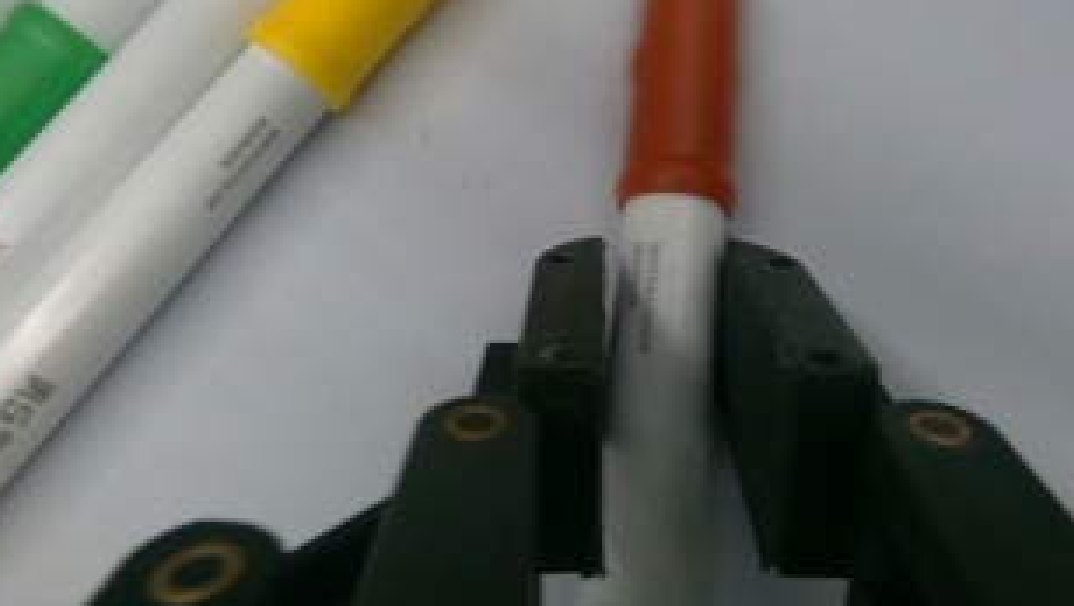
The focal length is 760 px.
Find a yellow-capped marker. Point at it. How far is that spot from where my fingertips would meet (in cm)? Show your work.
Where the fingertips would meet: at (647, 290), depth: about 11.2 cm
Yellow-capped marker: at (194, 155), depth: about 11.0 cm
Forward = object depth - fingertip depth = 11.0 - 11.2 = -0.2 cm
Right of the fingertips: about -6.6 cm
Down from the fingertips: about -2.0 cm
Straight-line distance = sqrt(forward^2 + right^2 + down^2) = sqrt((-0.2)^2 + (-6.6)^2 + (-2.0)^2) = 6.9 cm
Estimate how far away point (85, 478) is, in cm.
10.8
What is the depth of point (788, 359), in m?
0.07
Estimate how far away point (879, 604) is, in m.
0.07
